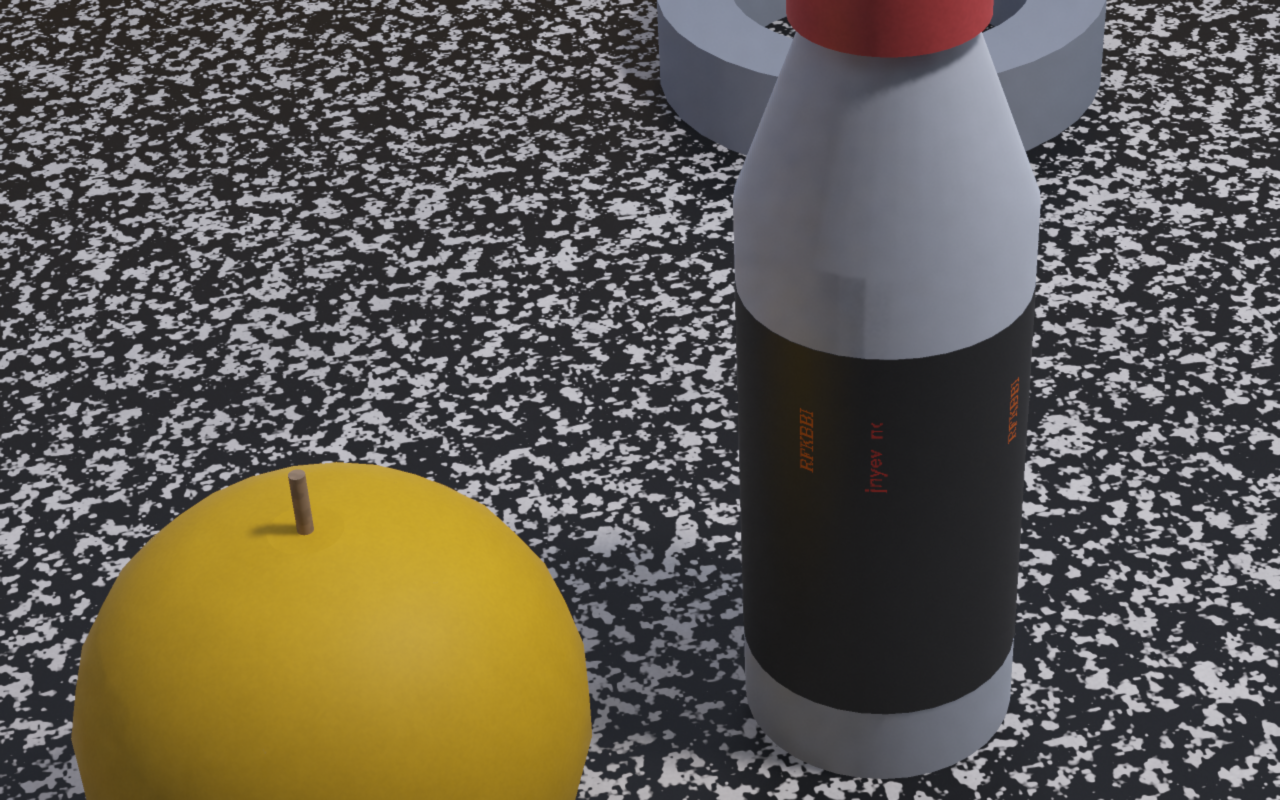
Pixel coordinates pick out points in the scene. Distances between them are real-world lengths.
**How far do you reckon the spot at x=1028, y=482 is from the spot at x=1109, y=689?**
61 mm.

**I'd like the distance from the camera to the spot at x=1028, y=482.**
467 mm.

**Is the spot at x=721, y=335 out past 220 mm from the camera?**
Yes.

